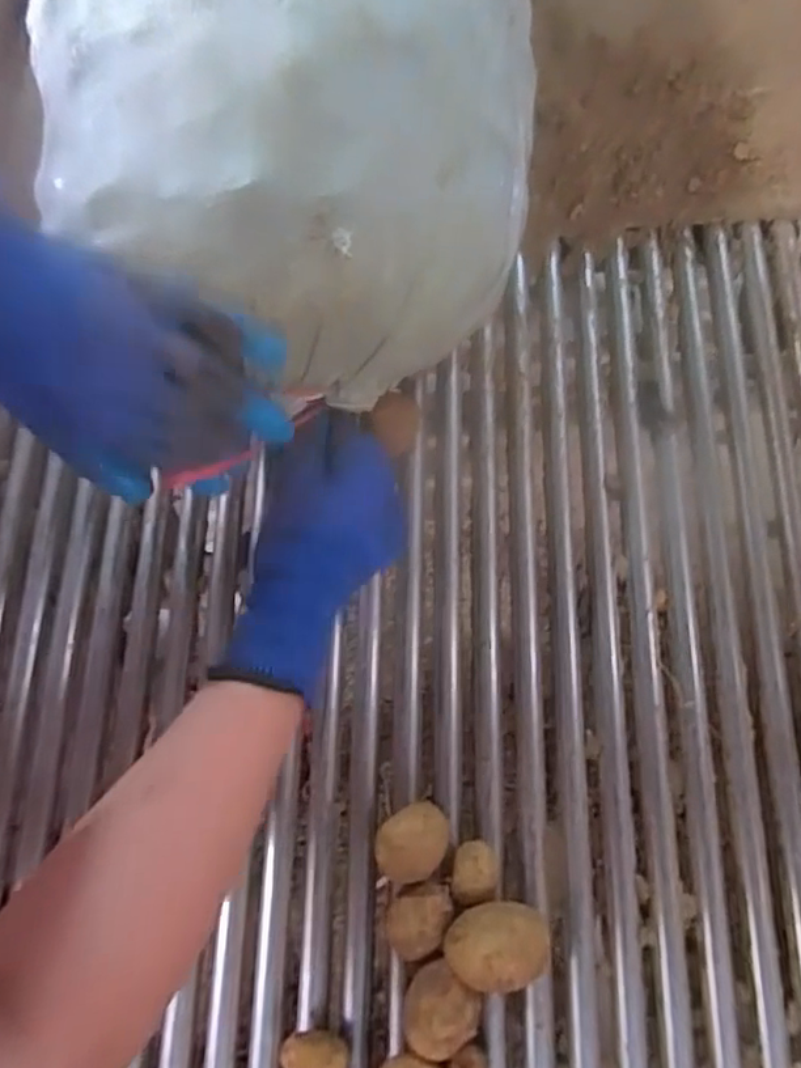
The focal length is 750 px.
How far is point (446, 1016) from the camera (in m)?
0.399
